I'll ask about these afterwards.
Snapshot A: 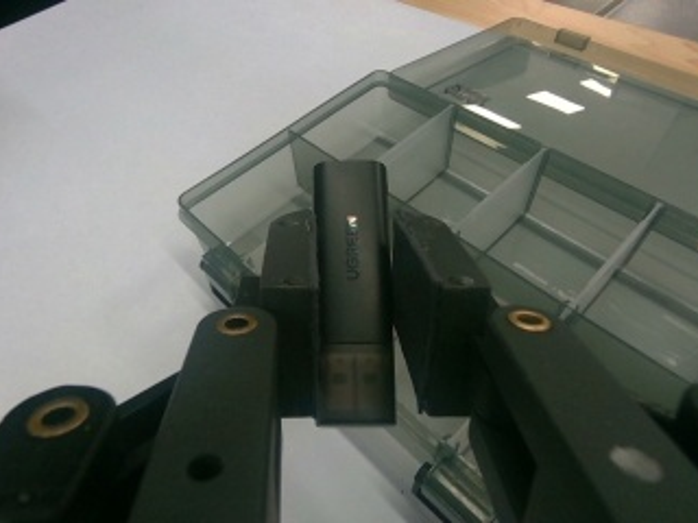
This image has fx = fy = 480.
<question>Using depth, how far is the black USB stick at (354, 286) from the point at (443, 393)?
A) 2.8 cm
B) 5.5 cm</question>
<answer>A)</answer>
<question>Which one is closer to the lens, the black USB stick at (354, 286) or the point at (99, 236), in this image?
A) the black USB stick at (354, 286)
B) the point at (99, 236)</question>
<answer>A)</answer>
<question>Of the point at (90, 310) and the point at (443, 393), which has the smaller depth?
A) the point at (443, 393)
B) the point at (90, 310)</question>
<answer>A)</answer>
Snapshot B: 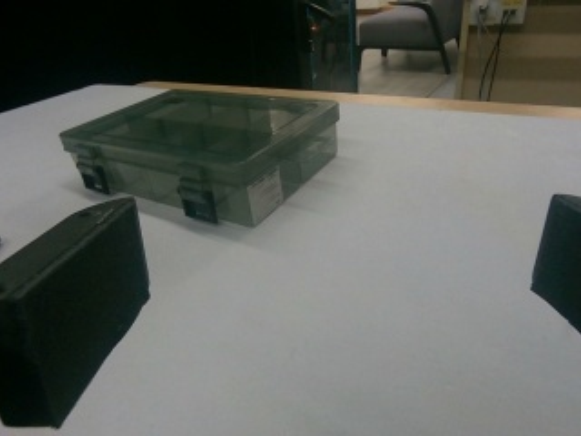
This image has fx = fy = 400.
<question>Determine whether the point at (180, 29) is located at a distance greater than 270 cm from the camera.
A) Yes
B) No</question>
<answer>B)</answer>
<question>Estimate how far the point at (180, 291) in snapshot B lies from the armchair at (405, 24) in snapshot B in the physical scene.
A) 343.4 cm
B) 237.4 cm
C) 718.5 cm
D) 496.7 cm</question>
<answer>A)</answer>
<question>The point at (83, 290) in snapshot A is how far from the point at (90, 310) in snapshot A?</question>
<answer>1.3 cm</answer>
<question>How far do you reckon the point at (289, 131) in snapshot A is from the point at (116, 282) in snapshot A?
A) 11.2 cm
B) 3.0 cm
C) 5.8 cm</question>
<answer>A)</answer>
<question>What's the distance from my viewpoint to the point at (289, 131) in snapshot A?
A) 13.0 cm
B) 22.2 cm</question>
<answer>B)</answer>
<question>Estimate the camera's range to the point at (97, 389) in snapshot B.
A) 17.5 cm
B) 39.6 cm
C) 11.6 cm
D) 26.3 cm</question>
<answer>A)</answer>
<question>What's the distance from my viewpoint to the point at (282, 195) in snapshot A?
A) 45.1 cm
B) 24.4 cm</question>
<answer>B)</answer>
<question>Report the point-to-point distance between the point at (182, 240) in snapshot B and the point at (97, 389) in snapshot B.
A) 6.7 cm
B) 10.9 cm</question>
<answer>B)</answer>
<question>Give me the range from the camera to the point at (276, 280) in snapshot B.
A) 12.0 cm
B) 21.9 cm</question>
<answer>B)</answer>
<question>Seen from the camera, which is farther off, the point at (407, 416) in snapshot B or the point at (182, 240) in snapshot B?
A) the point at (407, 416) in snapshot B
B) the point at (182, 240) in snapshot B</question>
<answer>B)</answer>
